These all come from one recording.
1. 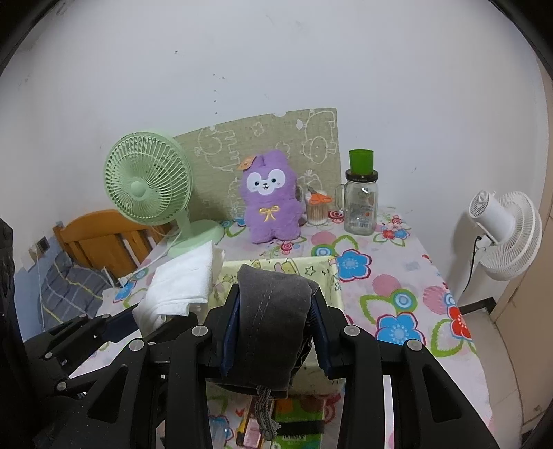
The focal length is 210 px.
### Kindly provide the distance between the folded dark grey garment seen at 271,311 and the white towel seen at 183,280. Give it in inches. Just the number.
2.7

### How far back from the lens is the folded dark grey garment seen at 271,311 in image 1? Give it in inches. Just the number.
3.7

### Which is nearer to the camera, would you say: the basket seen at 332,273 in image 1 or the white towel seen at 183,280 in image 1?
white towel

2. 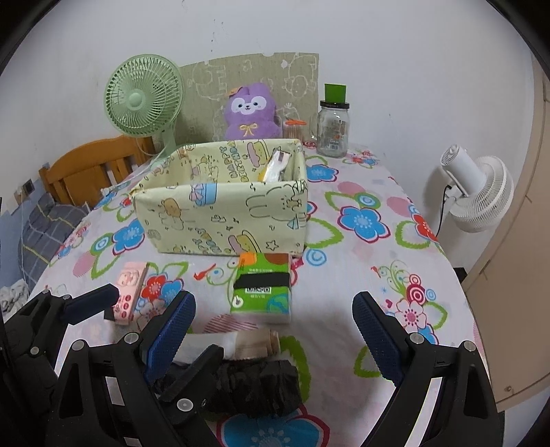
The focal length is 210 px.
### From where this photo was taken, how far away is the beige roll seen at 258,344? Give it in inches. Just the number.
6.0

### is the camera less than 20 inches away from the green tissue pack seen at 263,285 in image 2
Yes.

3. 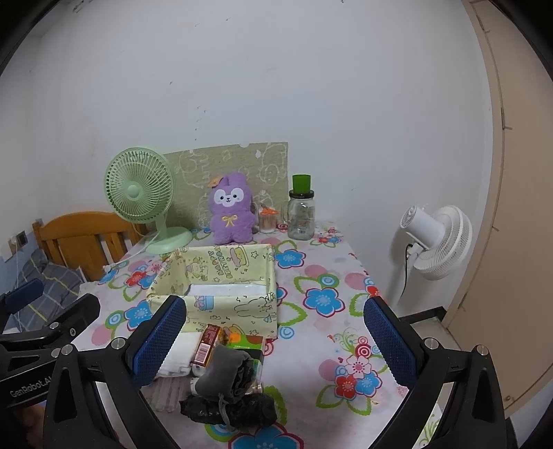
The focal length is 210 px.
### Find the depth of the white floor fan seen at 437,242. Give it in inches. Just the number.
22.5

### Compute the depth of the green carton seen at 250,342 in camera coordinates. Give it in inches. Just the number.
11.1

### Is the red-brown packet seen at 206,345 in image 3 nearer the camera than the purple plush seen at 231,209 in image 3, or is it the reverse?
red-brown packet

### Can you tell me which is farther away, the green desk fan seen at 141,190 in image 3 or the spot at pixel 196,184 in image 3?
spot at pixel 196,184 in image 3

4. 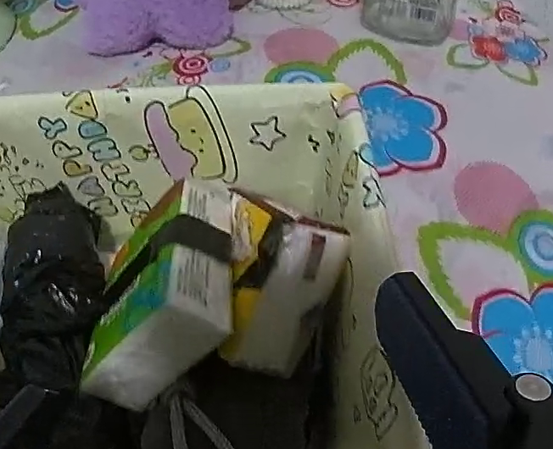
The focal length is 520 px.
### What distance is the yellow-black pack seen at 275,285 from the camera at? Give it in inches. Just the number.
5.9

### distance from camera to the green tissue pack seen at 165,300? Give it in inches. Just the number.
5.5

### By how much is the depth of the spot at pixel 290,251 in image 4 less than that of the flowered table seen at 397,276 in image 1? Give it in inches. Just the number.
7.1

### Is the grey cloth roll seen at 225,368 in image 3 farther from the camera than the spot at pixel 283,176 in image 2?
No.

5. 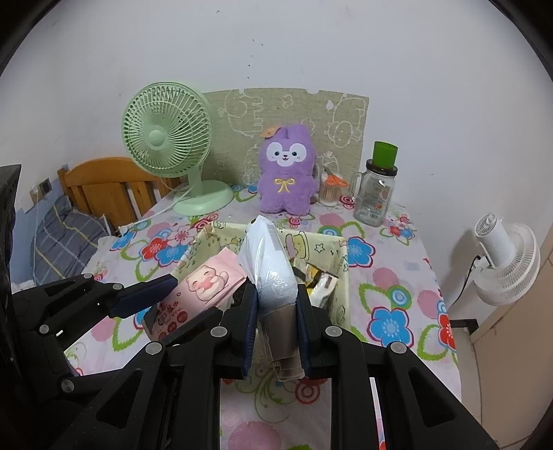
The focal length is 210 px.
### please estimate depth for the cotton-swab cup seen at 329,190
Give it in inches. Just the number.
19.3

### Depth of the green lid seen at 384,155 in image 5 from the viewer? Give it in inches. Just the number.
14.4

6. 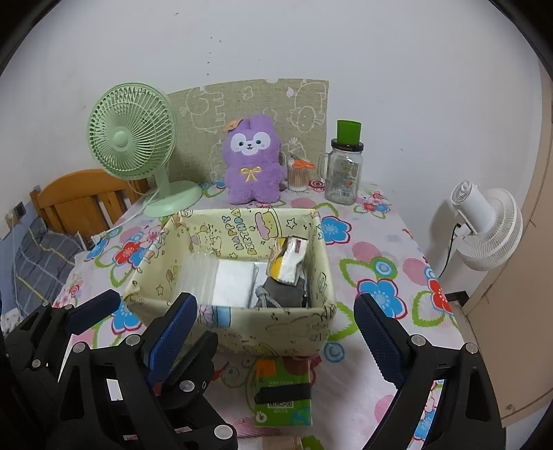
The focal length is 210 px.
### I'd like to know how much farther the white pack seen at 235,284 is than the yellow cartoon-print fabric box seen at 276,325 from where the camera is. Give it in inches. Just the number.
4.2

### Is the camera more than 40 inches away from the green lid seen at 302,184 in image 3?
No.

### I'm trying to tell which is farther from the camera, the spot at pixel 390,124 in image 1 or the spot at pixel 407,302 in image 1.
spot at pixel 390,124 in image 1

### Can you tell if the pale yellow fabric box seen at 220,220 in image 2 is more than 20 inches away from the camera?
No.

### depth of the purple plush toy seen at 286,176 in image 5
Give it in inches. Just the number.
17.8

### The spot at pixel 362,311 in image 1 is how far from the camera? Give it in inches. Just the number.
11.4

